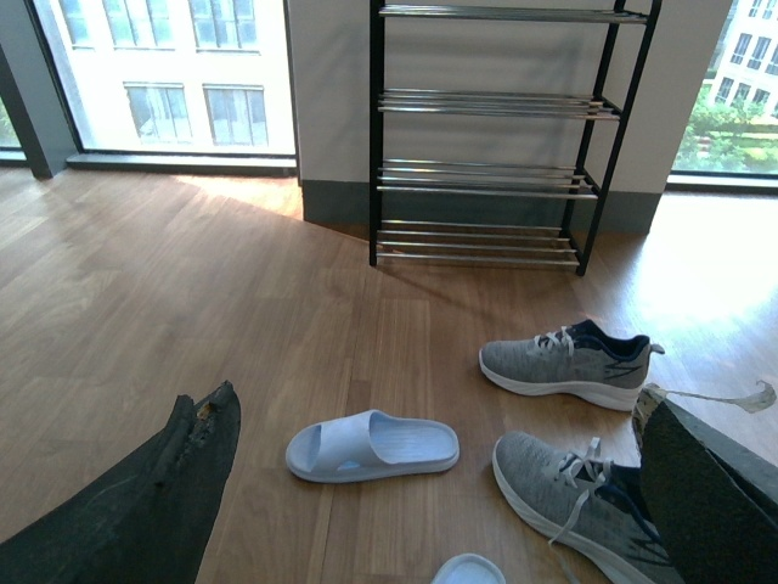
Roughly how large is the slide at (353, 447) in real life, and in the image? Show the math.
Real size: about 23.6 cm
Opposite edges: (286, 455), (456, 435)
Size in pixels = sqrt((456 - 286)^2 + (455 - 435)^2) = 171 px
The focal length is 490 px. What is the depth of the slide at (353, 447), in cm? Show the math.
Depth = focal length * real size / size in pixels = 490 * 23.6 / 171 = 67.6 cm
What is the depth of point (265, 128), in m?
1.756
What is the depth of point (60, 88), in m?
1.534
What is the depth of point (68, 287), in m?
1.049
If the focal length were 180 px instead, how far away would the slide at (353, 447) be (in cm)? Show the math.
Depth = focal length * real size / size in pixels = 180 * 23.6 / 171 = 24.8 cm
